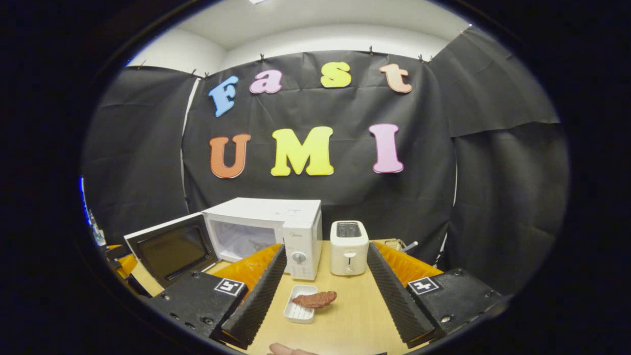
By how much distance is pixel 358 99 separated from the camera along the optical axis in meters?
0.842

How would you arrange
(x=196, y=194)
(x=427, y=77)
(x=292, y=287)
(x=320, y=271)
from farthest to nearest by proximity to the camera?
(x=196, y=194) > (x=427, y=77) > (x=320, y=271) > (x=292, y=287)

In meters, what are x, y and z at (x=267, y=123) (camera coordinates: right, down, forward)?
(-0.289, -0.370, 0.916)

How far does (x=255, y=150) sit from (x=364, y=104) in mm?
701

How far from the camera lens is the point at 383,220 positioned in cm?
83.6

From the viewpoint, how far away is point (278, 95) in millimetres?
905

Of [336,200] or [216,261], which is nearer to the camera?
[216,261]

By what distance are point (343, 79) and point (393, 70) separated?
0.368m

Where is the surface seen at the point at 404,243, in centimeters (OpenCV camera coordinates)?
(53.7, 44.8, 81.1)

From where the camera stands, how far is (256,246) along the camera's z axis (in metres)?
0.619

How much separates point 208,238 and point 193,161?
778 millimetres

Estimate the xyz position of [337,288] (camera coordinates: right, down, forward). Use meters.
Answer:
(0.065, 0.393, 0.399)

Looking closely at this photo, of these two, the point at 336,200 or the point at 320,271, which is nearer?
the point at 320,271

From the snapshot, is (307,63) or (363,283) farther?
(307,63)

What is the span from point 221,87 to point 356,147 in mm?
1121

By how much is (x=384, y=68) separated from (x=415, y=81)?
224mm

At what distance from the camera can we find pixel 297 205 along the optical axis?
2.203 feet

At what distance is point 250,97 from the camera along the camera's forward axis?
906 millimetres

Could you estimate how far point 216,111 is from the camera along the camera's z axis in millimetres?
929

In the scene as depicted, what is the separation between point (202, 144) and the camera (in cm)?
94.2

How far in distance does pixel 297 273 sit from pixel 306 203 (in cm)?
35.5

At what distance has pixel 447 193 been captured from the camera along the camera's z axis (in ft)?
2.405

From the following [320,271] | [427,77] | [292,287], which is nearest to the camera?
[292,287]
